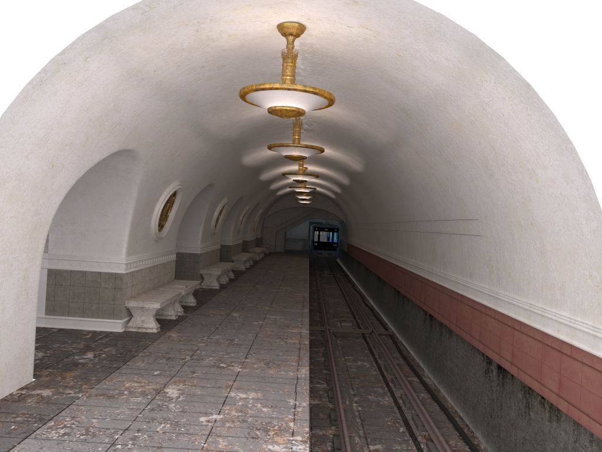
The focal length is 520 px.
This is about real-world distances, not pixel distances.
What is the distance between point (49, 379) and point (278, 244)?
29680 mm

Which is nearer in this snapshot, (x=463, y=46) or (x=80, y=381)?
(x=463, y=46)

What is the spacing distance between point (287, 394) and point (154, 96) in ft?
12.7

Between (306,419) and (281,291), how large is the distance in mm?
9868

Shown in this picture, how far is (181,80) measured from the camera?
6369mm

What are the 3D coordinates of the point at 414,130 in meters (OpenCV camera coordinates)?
(1.67, -1.40, 7.66)

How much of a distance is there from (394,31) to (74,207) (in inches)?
238

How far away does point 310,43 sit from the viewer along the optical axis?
5.92m

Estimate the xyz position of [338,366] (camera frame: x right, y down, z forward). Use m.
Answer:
(0.78, 2.91, 10.84)

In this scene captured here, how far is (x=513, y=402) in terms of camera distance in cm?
648

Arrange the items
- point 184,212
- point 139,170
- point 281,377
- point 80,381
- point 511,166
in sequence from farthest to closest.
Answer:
point 184,212 → point 139,170 → point 281,377 → point 80,381 → point 511,166

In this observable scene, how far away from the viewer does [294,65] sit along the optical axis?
542cm

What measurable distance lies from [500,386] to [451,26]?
15.8ft

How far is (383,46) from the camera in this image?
215 inches

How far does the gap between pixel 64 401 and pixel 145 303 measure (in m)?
3.42

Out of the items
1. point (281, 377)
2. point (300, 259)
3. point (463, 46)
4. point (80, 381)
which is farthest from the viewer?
point (300, 259)

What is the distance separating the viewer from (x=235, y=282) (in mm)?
16430

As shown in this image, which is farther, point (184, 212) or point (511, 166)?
point (184, 212)

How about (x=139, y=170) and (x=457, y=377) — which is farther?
(x=457, y=377)

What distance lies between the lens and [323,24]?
5.30m

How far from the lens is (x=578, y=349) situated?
4.84 metres

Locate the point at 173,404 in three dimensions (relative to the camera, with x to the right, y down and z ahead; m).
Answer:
(-1.33, 1.86, 5.44)

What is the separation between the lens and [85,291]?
868 centimetres
